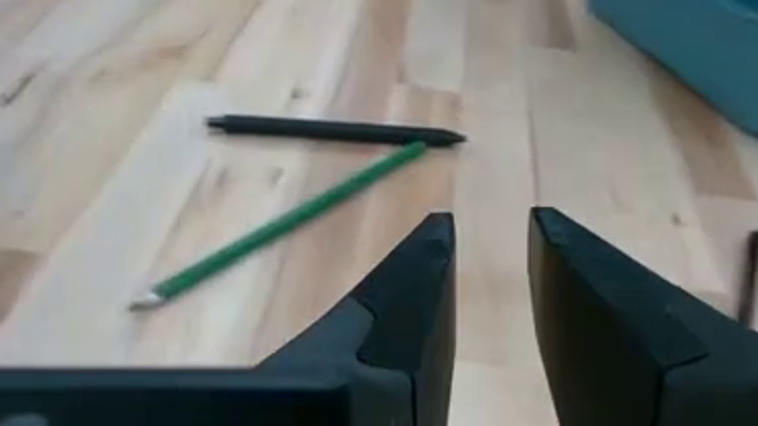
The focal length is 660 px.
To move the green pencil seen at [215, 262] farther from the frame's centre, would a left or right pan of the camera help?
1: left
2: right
2: right

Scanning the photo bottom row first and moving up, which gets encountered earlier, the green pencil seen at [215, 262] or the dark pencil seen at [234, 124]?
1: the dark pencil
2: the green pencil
2: the green pencil

